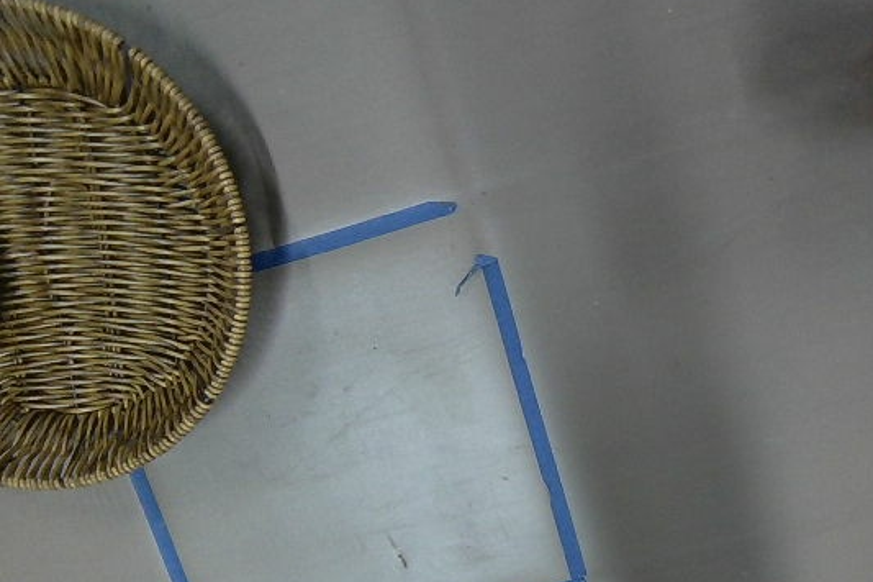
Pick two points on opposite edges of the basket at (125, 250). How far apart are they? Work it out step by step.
Real span ≈ 21.4 cm
Edges: (125, 45), (125, 472)
Span in the image = 472 − 45 = 427 px
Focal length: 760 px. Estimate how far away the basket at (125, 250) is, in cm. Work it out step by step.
Distance from the camera = focal length × real span / span in the image = 760 × 21.4 / 427 = 38.1 cm
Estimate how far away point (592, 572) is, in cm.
45.1
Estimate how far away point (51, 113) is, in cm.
39.8
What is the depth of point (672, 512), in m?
0.44
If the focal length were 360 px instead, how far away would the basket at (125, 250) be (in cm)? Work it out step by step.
Distance from the camera = focal length × real span / span in the image = 360 × 21.4 / 427 = 18.0 cm
